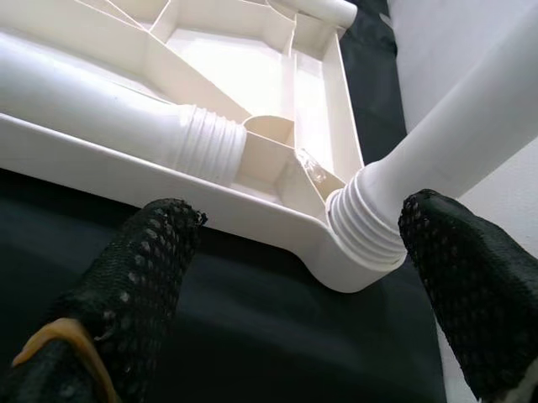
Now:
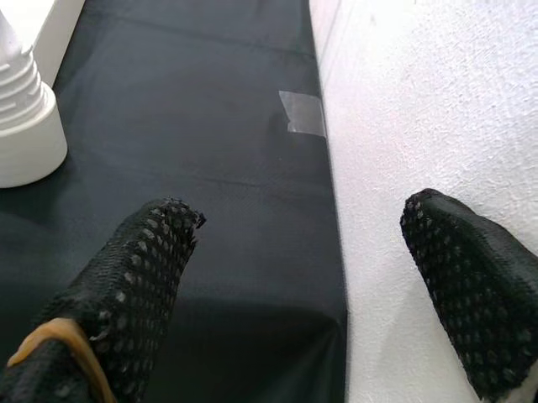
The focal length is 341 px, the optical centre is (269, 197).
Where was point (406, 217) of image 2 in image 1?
on the gripper
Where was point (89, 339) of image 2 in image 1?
on the gripper
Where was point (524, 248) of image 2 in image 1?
on the gripper
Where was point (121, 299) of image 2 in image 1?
on the gripper
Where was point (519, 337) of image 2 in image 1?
on the gripper
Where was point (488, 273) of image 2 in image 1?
on the gripper
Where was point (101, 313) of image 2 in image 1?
on the gripper
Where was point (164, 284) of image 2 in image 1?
on the gripper
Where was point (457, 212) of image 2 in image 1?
on the gripper
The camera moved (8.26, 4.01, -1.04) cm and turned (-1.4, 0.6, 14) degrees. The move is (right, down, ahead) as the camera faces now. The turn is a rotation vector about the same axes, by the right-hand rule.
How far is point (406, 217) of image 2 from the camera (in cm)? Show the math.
Match in image 1: it moves with the camera, so can't triangulate
Depth ≈ 9.8 cm
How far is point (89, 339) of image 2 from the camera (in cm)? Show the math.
Match in image 1: it moves with the camera, so can't triangulate
Depth ≈ 5.3 cm
